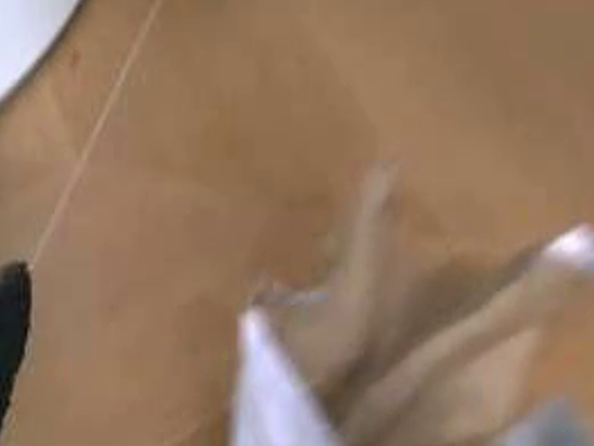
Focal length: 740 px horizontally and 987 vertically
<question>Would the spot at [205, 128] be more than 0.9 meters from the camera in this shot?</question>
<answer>no</answer>
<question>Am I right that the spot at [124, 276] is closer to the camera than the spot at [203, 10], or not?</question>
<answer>yes</answer>
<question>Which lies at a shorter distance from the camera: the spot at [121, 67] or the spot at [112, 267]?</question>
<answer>the spot at [112, 267]</answer>
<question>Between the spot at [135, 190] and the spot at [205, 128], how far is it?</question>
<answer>0.050 meters</answer>
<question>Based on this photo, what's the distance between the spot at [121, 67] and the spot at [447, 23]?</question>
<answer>0.203 meters</answer>
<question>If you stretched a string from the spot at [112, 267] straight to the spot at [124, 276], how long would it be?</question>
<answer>0.009 meters</answer>
